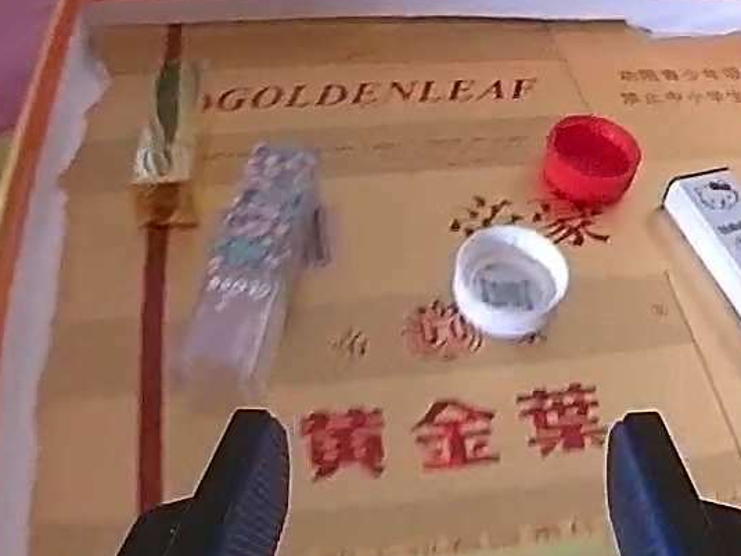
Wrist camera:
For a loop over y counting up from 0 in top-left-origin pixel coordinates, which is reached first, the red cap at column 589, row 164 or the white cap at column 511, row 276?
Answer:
The red cap
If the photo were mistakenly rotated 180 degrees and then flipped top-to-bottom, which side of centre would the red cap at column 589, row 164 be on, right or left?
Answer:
Left
